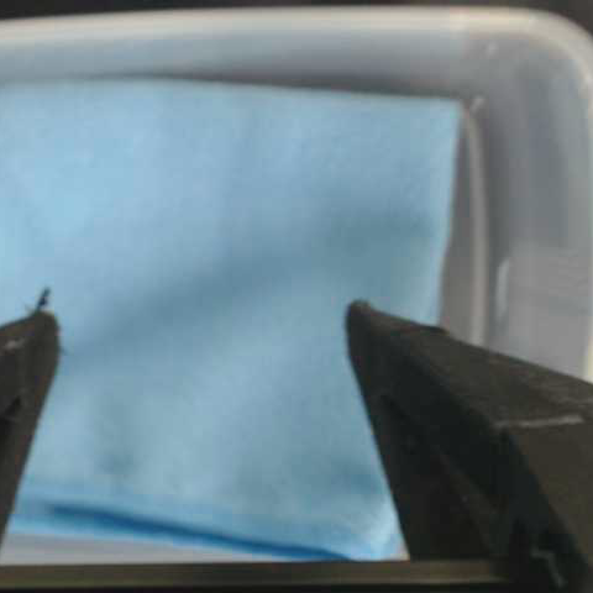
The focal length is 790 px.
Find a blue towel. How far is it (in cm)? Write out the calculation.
Position in the image: (203, 225)
Opposite edges: (184, 541), (218, 83)
Size in pixels = √((218 - 184)² + (541 - 83)²) = 459 px
True size ≈ 13.3 cm
Depth = focal length · true size / size in pixels = 790 · 13.3 / 459 = 22.9 cm
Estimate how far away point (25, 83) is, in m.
0.234
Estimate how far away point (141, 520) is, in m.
0.228
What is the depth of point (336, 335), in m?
0.223
